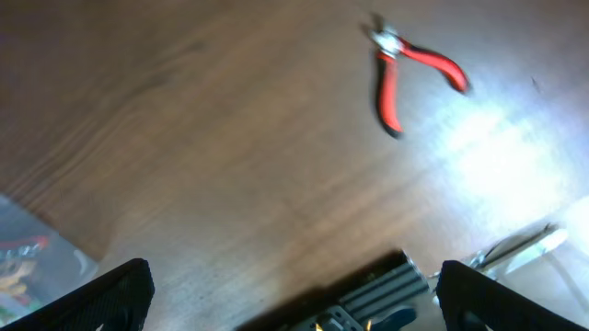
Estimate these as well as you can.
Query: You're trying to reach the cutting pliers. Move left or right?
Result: right
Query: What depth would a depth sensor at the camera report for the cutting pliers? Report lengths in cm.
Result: 26.3 centimetres
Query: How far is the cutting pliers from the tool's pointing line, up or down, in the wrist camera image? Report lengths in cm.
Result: 5.8 centimetres up
